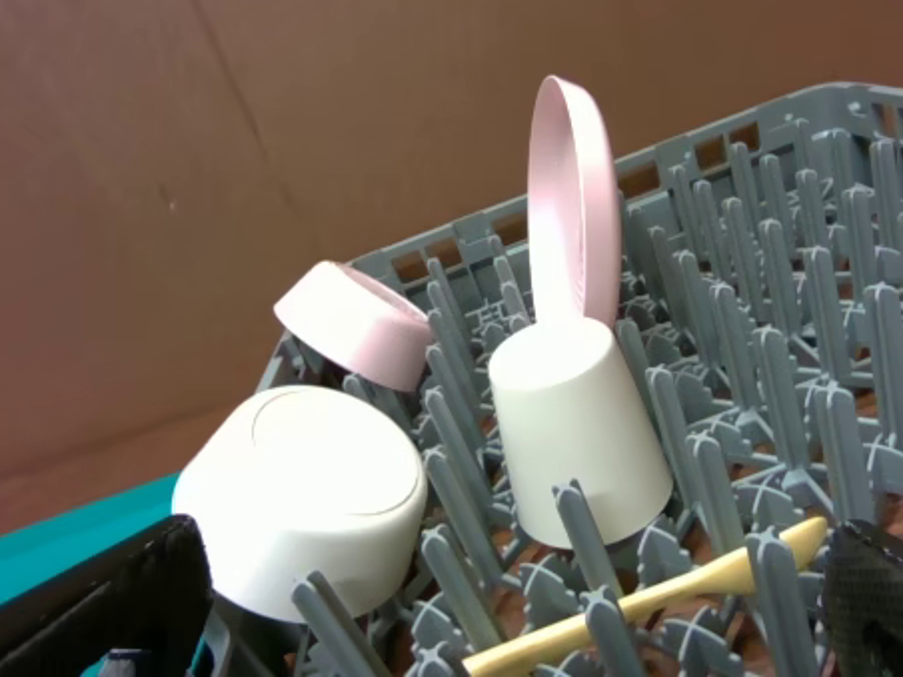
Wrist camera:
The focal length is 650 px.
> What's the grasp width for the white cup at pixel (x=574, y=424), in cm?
6.4 centimetres
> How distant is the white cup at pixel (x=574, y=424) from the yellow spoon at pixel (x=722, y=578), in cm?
8.1 centimetres
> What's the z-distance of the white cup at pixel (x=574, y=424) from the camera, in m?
0.269 metres
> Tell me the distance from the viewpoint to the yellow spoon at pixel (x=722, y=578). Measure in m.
0.247 metres
